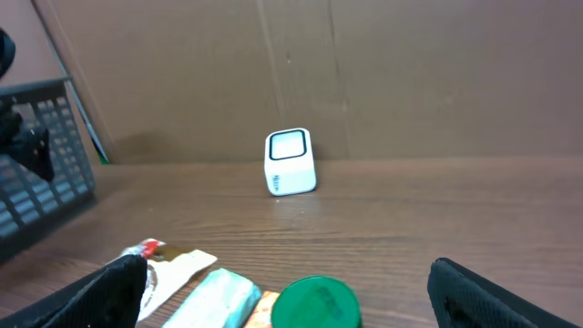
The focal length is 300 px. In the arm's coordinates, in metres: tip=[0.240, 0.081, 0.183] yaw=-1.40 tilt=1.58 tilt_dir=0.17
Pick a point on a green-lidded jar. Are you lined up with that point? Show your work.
Green-lidded jar: pixel (316, 303)
Going straight down, the gripper lands: below the image
Error right in the image ≈ -0.001 m
Error up in the image ≈ 0.084 m
Image right, in the arm's axes = (cos(yaw), sin(yaw)) = (cos(-1.40), sin(-1.40)) = (0.170, -0.985)
Image up, in the arm's axes = (-sin(yaw), cos(yaw)) = (0.985, 0.170)
Move = error right × image right + error up × image up = -0.001 × (0.170, -0.985) + 0.084 × (0.985, 0.170) = (0.083, 0.015) m
New position = tip + move = (0.240, 0.081) + (0.083, 0.015) = (0.323, 0.096) m
Distance to move = √(0.083² + 0.015²) = 0.084 m
Lined up (within 0.02 m)? 0.084 ≥ 0.02, so no
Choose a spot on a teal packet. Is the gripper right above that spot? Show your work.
Teal packet: pixel (217, 306)
Going straight down, the gripper lands: below the image
Error right in the image ≈ -0.108 m
Error up in the image ≈ 0.144 m
Image right, in the arm's axes = (cos(yaw), sin(yaw)) = (cos(-1.40), sin(-1.40)) = (0.170, -0.985)
Image up, in the arm's axes = (-sin(yaw), cos(yaw)) = (0.985, 0.170)
Move = error right × image right + error up × image up = -0.108 × (0.170, -0.985) + 0.144 × (0.985, 0.170) = (0.123, 0.131) m
New position = tip + move = (0.240, 0.081) + (0.123, 0.131) = (0.363, 0.212) m
Distance to move = √(0.123² + 0.131²) = 0.180 m
Lined up (within 0.02 m)? 0.180 ≥ 0.02, so no
